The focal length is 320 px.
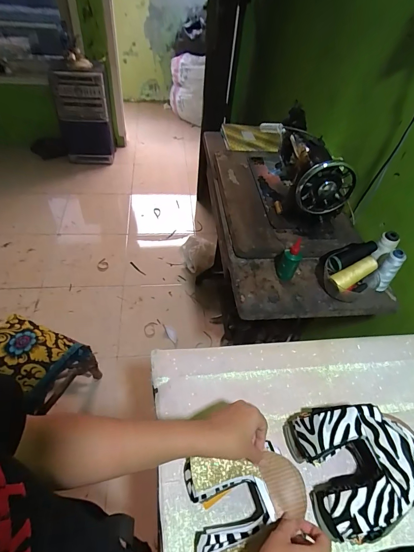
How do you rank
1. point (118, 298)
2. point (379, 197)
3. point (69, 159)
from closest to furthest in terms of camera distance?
point (379, 197), point (118, 298), point (69, 159)

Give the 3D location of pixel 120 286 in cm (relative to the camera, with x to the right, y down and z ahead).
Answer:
(-45.0, 5.3, 167.6)

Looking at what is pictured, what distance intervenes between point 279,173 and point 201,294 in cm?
79.9

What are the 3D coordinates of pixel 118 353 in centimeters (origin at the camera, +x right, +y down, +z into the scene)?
(-39.2, 34.2, 142.7)

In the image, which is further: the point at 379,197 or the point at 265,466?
the point at 379,197

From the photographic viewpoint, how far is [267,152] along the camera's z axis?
1138 millimetres

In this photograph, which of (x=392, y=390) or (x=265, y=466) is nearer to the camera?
(x=265, y=466)

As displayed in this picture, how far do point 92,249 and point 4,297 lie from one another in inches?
20.06

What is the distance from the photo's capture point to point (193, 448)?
0.395 meters

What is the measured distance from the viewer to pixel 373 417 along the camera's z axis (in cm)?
48.2

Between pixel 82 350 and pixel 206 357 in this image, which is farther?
pixel 82 350

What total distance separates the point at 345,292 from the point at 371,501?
405 millimetres

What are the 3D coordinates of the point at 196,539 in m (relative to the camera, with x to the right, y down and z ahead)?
(-0.014, 0.364, 0.445)

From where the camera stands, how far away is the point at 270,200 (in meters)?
0.958

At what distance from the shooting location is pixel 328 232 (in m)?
0.875

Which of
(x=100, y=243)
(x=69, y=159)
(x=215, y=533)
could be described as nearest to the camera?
(x=215, y=533)

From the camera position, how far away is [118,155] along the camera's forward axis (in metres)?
2.545

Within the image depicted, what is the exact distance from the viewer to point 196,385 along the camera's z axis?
23.21 inches

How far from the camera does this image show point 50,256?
1740 mm

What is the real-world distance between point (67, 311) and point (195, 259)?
0.681 m

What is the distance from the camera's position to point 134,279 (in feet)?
5.673

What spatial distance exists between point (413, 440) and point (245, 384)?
266 mm

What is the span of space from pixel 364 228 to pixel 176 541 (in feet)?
2.848
